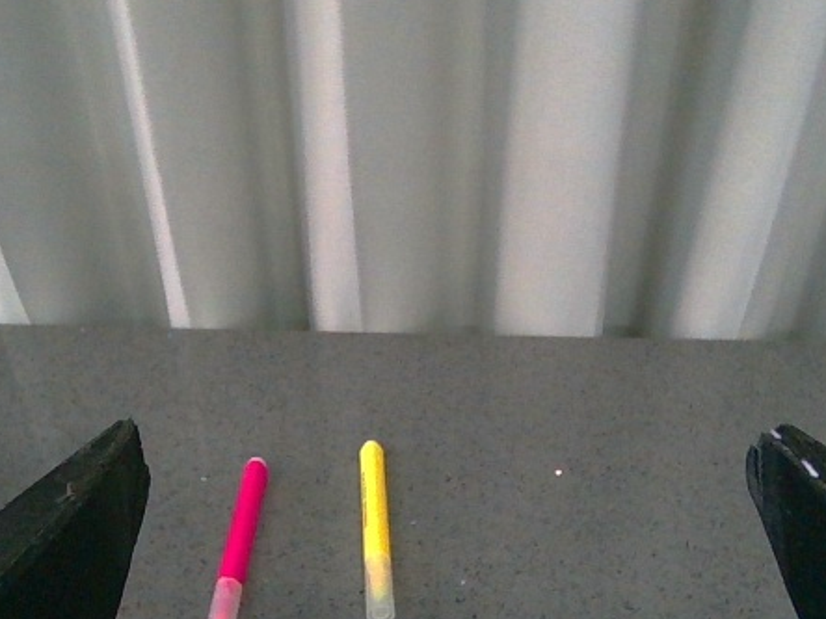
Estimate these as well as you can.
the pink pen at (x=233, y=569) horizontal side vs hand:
left
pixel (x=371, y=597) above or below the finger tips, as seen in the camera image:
below
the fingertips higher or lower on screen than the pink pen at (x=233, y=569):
higher
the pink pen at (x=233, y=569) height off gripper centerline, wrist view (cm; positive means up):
-29
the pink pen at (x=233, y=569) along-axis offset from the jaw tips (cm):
21
